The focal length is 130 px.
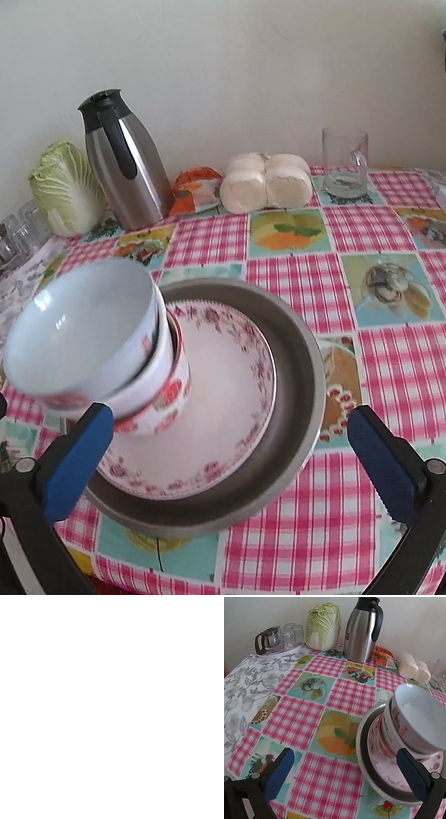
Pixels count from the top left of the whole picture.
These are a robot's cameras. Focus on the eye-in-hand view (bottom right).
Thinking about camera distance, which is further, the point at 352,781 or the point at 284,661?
the point at 284,661

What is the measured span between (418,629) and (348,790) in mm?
703

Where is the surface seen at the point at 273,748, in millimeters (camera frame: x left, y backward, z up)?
(135, -236, -86)

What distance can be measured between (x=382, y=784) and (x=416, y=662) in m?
0.492

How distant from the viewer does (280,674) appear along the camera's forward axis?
39.5 centimetres

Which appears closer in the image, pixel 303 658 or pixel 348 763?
pixel 348 763

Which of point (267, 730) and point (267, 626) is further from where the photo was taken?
point (267, 626)

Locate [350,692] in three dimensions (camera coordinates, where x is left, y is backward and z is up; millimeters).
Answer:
(-46, -356, 45)

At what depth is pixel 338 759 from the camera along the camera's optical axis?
0.234 m

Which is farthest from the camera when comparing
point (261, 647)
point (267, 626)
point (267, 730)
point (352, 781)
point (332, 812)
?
point (267, 626)

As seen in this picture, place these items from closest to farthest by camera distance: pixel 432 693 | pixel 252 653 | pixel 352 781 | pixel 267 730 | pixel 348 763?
pixel 352 781
pixel 348 763
pixel 267 730
pixel 432 693
pixel 252 653

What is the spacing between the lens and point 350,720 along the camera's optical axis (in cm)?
29.5

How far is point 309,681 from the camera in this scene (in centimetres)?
37.6

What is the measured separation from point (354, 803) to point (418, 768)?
0.173 m

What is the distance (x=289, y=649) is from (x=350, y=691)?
362 millimetres

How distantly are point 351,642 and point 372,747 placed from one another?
38.9cm

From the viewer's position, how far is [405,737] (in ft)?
0.393

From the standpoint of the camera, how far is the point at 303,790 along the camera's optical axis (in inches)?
7.27

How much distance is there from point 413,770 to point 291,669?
0.448m

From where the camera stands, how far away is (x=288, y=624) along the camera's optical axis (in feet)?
1.744

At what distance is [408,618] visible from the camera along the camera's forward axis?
39.8 cm

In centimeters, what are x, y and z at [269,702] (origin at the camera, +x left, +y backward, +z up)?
(18.4, -31.5, 1.9)

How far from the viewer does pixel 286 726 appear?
27.3 cm
